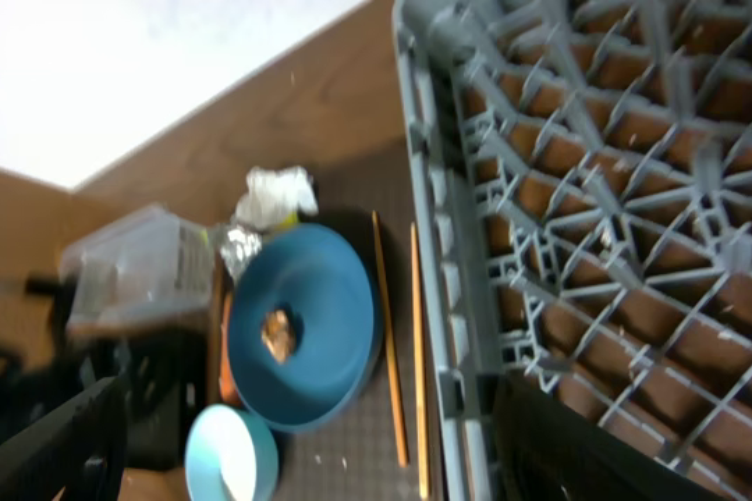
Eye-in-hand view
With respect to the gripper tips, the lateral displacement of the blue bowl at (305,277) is 1.3 cm to the left.
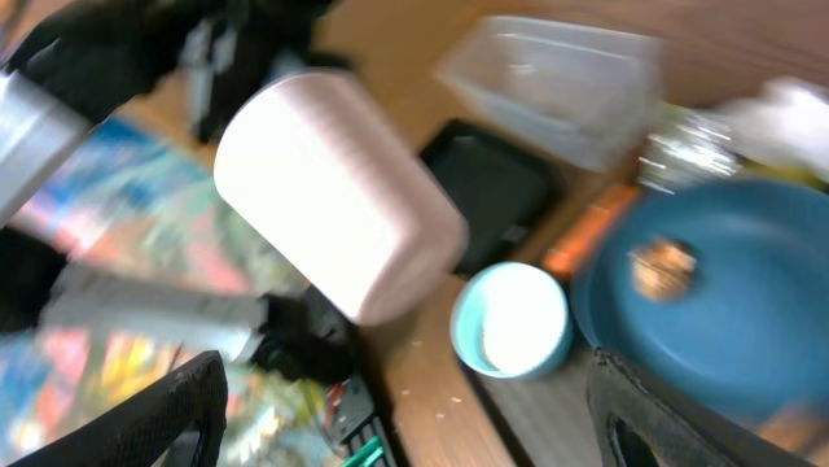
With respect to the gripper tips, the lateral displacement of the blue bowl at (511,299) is 10.8 cm to the right.
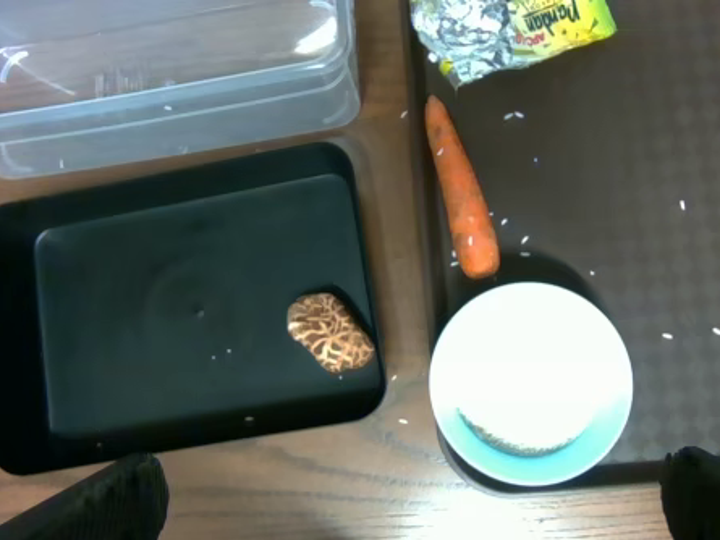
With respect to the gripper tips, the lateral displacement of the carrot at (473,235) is 3.8 cm to the right.
